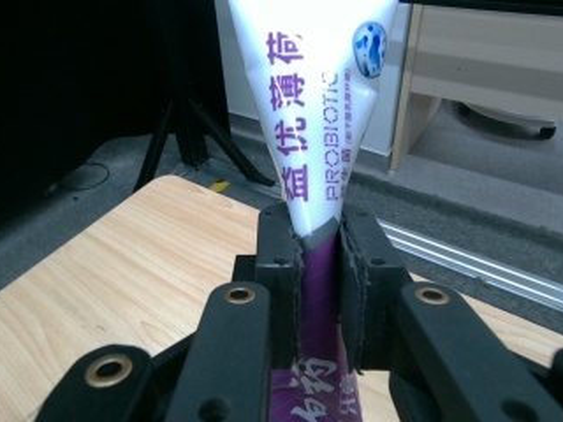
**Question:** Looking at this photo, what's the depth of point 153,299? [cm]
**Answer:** 37.5 cm.

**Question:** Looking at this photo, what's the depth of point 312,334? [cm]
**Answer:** 9.4 cm.

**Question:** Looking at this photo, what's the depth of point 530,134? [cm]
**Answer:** 153.2 cm.

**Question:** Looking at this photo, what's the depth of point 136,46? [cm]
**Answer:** 145.3 cm.

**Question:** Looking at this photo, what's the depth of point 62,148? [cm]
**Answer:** 139.4 cm.

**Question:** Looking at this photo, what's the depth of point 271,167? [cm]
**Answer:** 151.6 cm.

